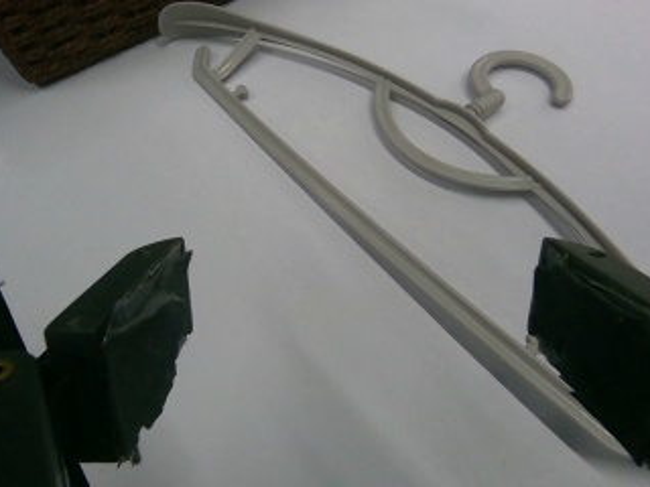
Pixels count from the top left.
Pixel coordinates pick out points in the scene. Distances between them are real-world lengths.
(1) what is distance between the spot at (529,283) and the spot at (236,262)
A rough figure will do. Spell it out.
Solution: Six inches
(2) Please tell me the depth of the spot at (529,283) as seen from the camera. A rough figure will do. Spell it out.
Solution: Eight inches
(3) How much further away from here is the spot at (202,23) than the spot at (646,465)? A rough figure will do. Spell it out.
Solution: Ten inches
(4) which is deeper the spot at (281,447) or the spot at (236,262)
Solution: The spot at (236,262)
